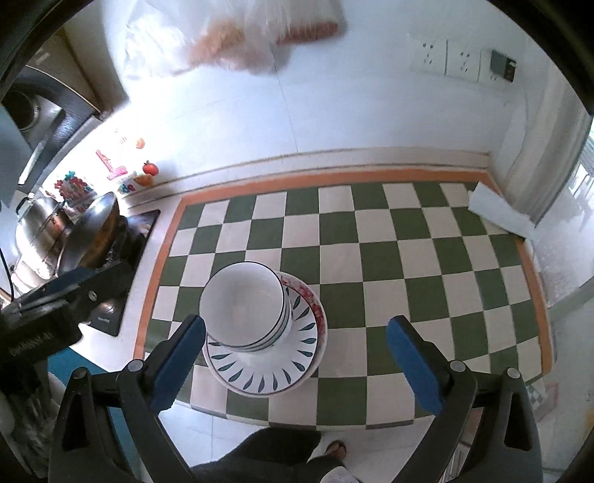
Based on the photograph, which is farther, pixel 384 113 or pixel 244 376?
pixel 384 113

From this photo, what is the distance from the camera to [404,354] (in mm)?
89

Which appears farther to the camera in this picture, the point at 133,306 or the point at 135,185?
the point at 135,185

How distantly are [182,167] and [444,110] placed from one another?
67.8cm

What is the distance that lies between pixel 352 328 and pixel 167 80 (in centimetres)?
60.4

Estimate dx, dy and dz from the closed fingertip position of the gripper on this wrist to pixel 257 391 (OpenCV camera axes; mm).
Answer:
(-55, 155, 145)

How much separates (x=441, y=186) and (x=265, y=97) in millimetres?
436

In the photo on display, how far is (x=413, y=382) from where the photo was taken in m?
0.077

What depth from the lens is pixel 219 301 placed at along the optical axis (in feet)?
0.909

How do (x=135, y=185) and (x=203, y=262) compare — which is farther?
(x=135, y=185)

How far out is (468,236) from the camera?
14.47 inches

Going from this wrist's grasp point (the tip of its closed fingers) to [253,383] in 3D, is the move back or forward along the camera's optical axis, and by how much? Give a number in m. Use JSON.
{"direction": "forward", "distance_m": 0.161}

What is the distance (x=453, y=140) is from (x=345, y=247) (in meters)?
0.400

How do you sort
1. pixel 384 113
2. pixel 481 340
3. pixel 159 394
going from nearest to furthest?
pixel 159 394, pixel 481 340, pixel 384 113

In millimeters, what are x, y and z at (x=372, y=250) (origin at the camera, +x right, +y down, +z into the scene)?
(137, -3, 399)

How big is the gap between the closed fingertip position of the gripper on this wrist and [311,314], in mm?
200

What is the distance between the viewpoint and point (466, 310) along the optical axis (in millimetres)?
302

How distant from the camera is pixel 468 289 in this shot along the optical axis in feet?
1.042

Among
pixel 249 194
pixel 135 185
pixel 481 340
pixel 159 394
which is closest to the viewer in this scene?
pixel 159 394

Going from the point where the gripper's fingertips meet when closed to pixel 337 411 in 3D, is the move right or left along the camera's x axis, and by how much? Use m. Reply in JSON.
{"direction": "right", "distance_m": 0.058}

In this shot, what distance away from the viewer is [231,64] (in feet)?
0.887

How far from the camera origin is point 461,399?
4.9 cm

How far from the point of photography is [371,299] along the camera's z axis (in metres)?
0.354

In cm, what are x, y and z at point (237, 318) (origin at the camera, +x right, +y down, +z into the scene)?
(-7.3, 8.2, 26.9)

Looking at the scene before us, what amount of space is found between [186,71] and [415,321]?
0.531 meters

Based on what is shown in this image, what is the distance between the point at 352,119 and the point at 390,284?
348mm

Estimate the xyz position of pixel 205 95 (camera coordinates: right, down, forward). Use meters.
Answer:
(-0.194, -0.333, 0.377)
